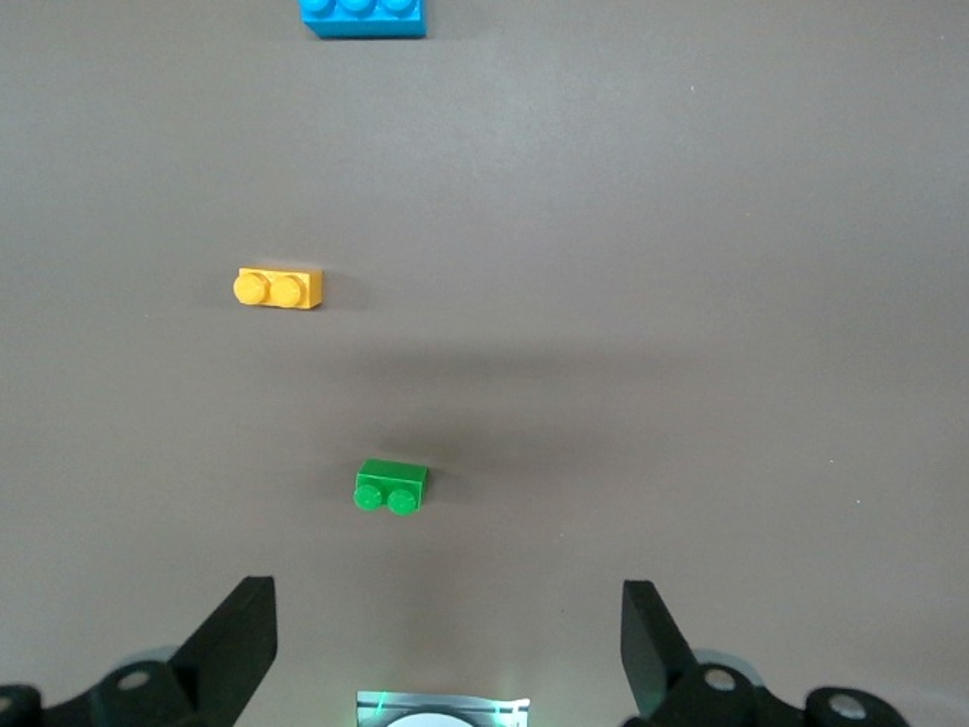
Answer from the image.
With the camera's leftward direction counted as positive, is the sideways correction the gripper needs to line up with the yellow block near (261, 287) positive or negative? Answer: positive
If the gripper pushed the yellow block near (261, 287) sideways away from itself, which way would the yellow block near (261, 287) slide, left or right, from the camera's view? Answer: left
